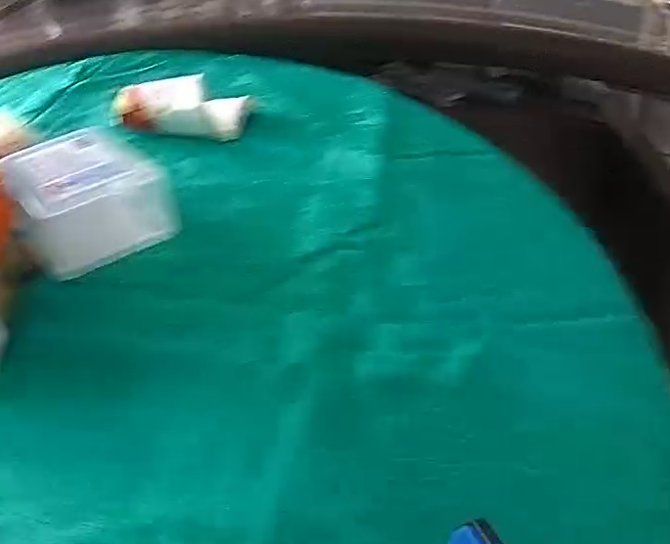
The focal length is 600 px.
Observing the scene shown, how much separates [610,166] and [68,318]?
33.54 inches

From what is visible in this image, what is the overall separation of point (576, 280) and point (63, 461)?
0.21 meters

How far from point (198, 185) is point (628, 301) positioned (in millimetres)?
211

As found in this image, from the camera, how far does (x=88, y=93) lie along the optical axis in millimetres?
429

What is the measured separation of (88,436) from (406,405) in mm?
100

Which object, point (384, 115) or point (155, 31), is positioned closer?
point (384, 115)

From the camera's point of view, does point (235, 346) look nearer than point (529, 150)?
Yes

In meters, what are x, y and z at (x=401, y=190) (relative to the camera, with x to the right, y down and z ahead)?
(0.033, -0.040, 0.295)

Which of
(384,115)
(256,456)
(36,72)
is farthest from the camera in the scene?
(36,72)

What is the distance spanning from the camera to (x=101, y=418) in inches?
6.89

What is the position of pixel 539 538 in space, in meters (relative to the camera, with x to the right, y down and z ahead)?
(0.059, 0.069, 0.147)

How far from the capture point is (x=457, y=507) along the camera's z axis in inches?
6.10

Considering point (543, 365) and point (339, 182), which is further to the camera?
point (339, 182)

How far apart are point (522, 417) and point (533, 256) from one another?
9.3 cm

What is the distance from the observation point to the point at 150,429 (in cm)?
17.3

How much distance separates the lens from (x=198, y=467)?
16.2 centimetres

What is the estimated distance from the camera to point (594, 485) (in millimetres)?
162

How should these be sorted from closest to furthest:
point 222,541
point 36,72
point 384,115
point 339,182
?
point 222,541, point 339,182, point 384,115, point 36,72

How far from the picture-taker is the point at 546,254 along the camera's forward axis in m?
0.26

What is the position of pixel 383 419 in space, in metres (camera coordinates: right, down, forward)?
(0.016, 0.044, 0.180)

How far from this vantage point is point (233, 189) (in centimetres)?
29.5

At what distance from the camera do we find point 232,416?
0.586 ft

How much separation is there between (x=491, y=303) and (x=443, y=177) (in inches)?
4.04
